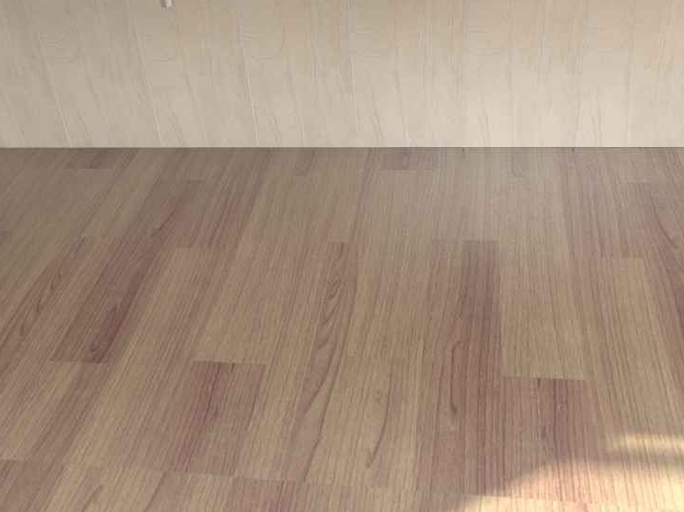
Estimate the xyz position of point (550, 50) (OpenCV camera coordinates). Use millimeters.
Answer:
(546, -540, 2200)

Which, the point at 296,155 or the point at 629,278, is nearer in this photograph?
the point at 629,278

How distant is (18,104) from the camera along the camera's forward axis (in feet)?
8.26

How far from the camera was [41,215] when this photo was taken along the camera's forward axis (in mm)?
2283

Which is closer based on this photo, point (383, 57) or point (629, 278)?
point (629, 278)

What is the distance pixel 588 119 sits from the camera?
2305 millimetres

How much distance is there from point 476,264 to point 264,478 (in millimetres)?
747

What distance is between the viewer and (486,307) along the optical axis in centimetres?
184

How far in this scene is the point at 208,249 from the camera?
82.5 inches

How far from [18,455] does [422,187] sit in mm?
1207

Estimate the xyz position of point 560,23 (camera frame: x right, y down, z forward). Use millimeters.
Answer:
(561, -599, 2152)

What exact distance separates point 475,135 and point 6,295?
4.35 feet

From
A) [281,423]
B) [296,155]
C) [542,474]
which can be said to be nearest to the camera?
[542,474]

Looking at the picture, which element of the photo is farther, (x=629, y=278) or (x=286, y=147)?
(x=286, y=147)

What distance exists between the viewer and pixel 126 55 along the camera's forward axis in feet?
7.77

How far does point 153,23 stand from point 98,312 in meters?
0.87

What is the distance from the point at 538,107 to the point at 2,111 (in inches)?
63.3

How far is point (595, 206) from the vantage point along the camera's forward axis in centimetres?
212

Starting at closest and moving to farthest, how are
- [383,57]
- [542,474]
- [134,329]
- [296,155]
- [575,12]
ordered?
1. [542,474]
2. [134,329]
3. [575,12]
4. [383,57]
5. [296,155]

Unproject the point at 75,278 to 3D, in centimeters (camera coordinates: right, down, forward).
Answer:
(-65, 6, 204)

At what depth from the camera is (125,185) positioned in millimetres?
2380

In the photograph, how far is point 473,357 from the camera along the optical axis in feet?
5.65

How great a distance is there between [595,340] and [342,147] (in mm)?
1015
